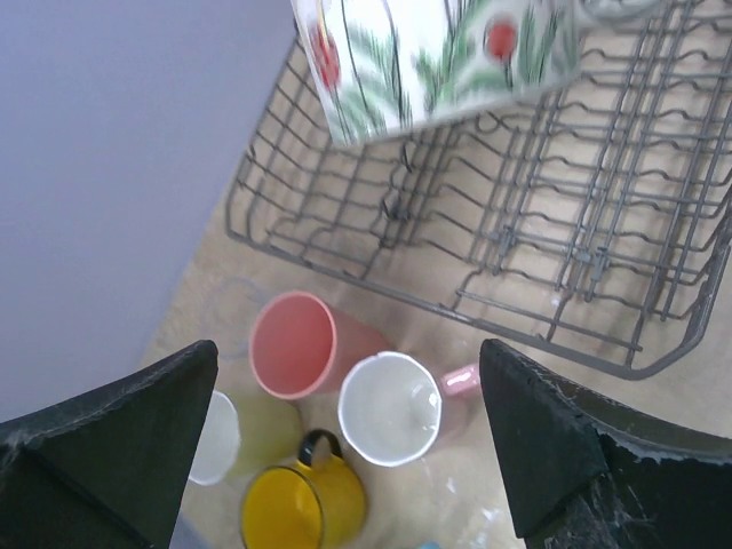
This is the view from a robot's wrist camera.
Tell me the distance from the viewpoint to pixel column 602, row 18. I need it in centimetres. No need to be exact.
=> 44
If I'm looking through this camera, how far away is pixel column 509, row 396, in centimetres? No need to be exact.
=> 12
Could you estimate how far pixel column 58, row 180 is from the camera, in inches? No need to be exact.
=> 19
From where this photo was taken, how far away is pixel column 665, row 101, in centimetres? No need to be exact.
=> 40
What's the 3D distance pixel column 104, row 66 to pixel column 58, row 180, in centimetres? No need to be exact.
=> 13
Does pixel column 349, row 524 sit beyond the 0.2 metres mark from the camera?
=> Yes.
